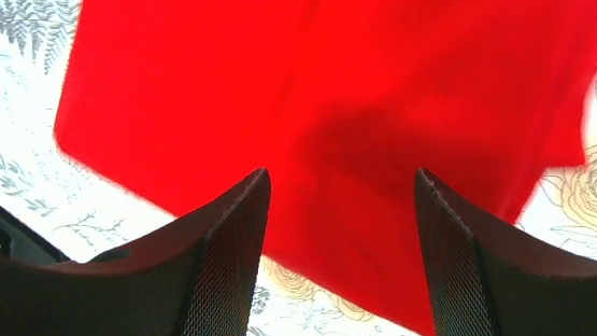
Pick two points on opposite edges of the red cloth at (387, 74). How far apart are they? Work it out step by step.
True span: about 24.3 cm
Edge pixels: (79, 22), (582, 107)
Apparent span = sqrt((582 - 79)^2 + (107 - 22)^2) = 510 px
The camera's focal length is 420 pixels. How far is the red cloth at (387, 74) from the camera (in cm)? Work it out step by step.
Distance from the camera = focal length * true span / apparent span = 420 * 24.3 / 510 = 20.0 cm
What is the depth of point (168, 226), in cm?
9.3
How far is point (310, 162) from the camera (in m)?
0.204
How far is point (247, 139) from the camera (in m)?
0.210
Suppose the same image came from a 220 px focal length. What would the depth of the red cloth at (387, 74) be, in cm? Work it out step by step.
Distance from the camera = focal length * true span / apparent span = 220 * 24.3 / 510 = 10.5 cm
